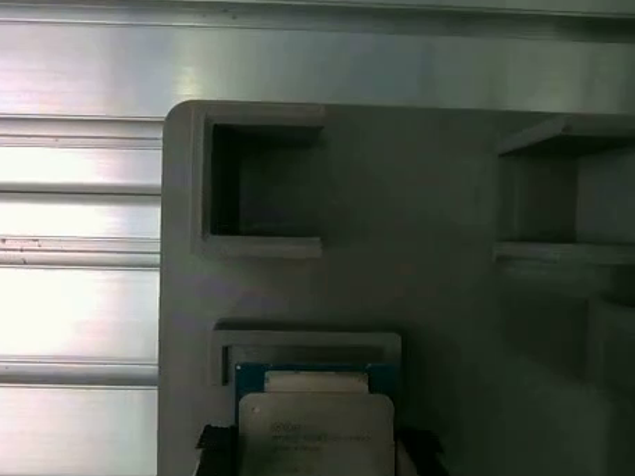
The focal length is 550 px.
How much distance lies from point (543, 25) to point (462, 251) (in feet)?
0.270

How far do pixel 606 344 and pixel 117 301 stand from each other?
15.9 cm

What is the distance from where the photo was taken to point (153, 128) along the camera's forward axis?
178mm

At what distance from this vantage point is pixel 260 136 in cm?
15.8

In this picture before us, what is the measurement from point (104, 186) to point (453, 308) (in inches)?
4.78

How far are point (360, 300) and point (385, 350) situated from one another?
19 mm

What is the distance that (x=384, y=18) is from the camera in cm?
18.4

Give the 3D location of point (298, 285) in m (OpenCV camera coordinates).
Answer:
(-0.006, 0.015, 0.177)

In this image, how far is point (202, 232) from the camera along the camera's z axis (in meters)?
0.136

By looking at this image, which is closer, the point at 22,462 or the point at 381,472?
the point at 381,472

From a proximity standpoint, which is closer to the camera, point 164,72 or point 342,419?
point 342,419

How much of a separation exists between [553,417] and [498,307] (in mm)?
42

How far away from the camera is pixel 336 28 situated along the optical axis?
0.183 meters

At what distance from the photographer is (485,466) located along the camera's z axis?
185mm

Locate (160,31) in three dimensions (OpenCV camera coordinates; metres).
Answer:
(-0.051, -0.068, 0.176)

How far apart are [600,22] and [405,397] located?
14.3 cm

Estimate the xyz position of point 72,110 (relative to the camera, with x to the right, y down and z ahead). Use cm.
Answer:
(-8.0, -4.2, 17.5)

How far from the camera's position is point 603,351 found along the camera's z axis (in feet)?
0.598

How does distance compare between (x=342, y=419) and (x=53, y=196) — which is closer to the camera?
(x=342, y=419)

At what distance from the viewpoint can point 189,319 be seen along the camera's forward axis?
0.174m

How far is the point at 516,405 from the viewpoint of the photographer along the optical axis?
0.185 meters
